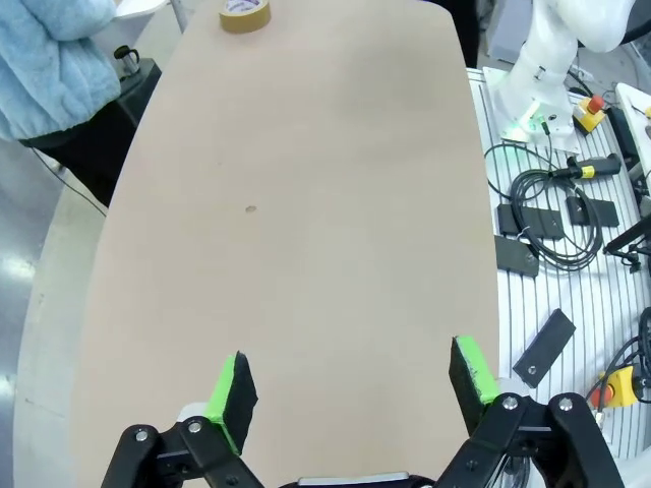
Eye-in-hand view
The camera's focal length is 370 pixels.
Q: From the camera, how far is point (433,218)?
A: It's about 0.511 m away.
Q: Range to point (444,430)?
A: It's about 0.409 m away.
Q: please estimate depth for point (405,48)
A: Roughly 0.642 m from the viewpoint.
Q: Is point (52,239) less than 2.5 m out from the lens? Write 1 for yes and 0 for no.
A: 1
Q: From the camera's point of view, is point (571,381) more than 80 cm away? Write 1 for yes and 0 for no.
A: 0
